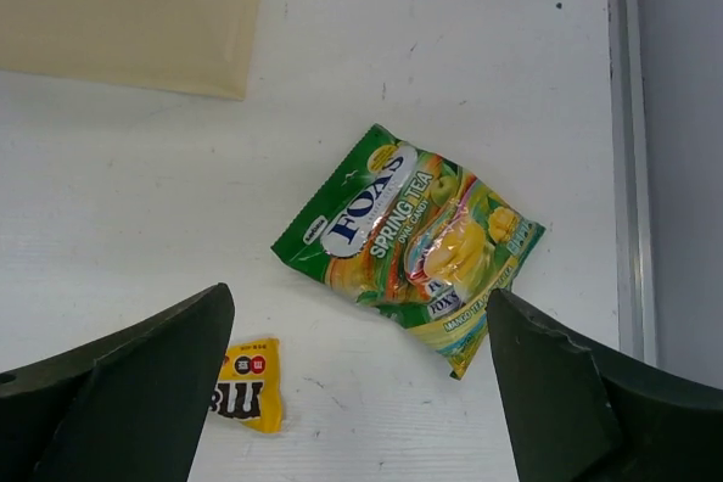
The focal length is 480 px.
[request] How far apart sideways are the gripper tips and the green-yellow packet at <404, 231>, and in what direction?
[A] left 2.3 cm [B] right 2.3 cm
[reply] [B]
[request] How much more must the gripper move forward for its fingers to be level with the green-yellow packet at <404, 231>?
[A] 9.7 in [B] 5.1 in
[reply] [B]
